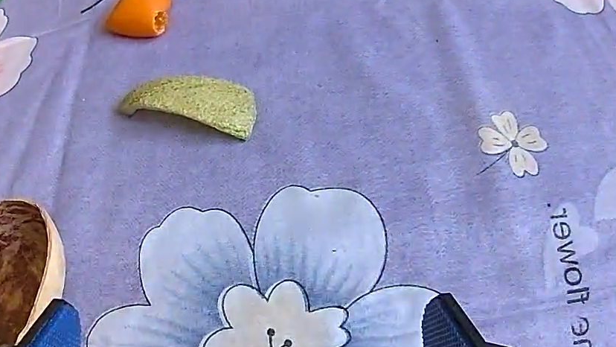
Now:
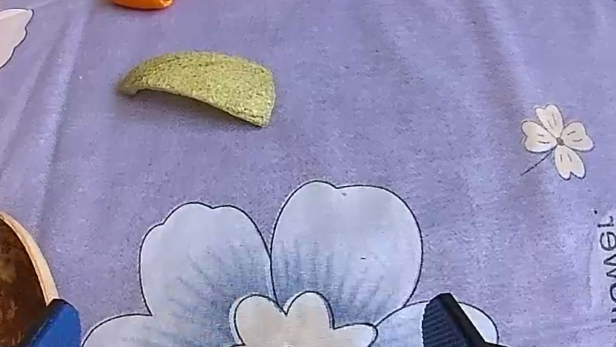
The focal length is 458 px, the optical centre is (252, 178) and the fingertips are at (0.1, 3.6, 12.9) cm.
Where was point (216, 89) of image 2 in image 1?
[205, 107]
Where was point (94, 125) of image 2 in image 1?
[96, 142]
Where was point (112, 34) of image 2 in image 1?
[111, 60]
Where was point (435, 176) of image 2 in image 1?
[398, 178]
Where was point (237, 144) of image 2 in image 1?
[223, 156]
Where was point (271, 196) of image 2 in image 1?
[253, 200]
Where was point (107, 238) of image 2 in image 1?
[110, 240]
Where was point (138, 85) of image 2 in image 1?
[135, 105]
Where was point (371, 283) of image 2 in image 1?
[342, 271]
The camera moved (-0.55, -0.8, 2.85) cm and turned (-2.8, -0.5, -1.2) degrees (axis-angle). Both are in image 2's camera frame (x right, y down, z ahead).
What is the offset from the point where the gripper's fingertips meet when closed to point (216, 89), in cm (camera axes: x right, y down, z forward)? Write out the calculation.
Match in image 1: (205, 107)
Lens distortion: small
Without the rotation = (205, 107) rotated by (2.8, 0.5, 1.2) degrees = (210, 83)
Shift in x = 210 - 216 = -6 px, too small to triangulate
Depth by eye ≈ 20.5 cm
Right of the camera = (x - centre x) × depth / focal length = (216 - 252) × 20.5 / 458 = -1.6 cm
Down from the camera = (y - centre y) × depth / focal length = (89 - 178) × 20.5 / 458 = -4.0 cm
From the fingertips = (right, down, depth) - fingertips = (-1.6, -4.0, 20.5) - (0.1, 3.6, 12.9) = (-1.7, -7.6, 7.6) cm
Would the fingertips close on that exact spot? no
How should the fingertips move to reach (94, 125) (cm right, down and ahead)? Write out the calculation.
Match in image 1: (96, 142)
Lens distortion: small
Without the rotation = (96, 142) rotated by (2.8, 0.5, 1.2) degrees = (101, 116)
Shift in y = 116 - 125 = -9 px, too small to triangulate
Depth by eye ≈ 23.0 cm
Right of the camera ≈ -8.3 cm
Down from the camera ≈ -2.8 cm
From the fingertips = (right, down, depth) - fingertips = (-8.3, -2.8, 23.0) - (0.1, 3.6, 12.9) = (-8.4, -6.4, 10.1) cm
Would the fingertips close on that exact spot? no
